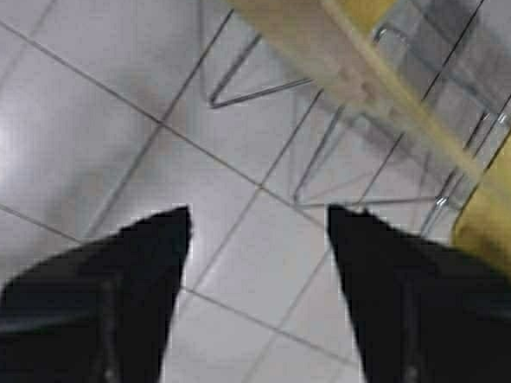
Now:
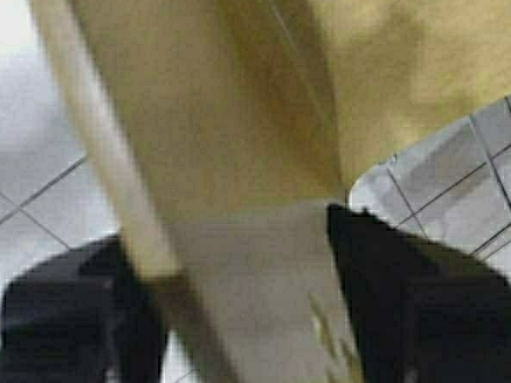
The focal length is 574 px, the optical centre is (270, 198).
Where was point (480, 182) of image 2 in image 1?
[435, 97]
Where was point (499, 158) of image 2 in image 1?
[441, 72]
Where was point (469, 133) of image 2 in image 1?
[409, 59]
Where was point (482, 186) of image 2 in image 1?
[438, 99]
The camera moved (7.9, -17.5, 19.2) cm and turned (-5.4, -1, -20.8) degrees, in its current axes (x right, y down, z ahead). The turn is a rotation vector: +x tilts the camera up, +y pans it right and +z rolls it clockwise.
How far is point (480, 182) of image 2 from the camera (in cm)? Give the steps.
In image 1: (435, 97)
Lens distortion: small
With the camera's turn undone = (435, 97) rotated by (5.4, 1, 20.8) degrees = (484, 110)
Shift in y = 110 - 182 = -72 px
Pixels from centre = 110 - 198 = -88 px
Depth = (focal length * move down - pixels from centre * move ahead) / shift = (574 * (-17.5) - (-88) * 19.2) / (-72) = (-10045 - (-1689.6)) / (-72) = -8355.4 / (-72) = 116.0 cm
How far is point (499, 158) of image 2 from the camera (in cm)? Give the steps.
In image 1: (441, 72)
Lens distortion: small
With the camera's turn undone = (441, 72) rotated by (5.4, 1, 20.8) degrees = (500, 88)
Shift in y = 88 - 158 = -70 px
Pixels from centre = 88 - 198 = -110 px
Depth = (focal length * move down - pixels from centre * move ahead) / shift = (574 * (-17.5) - (-110) * 19.2) / (-70) = (-10045 - (-2112)) / (-70) = -7933 / (-70) = 113.3 cm
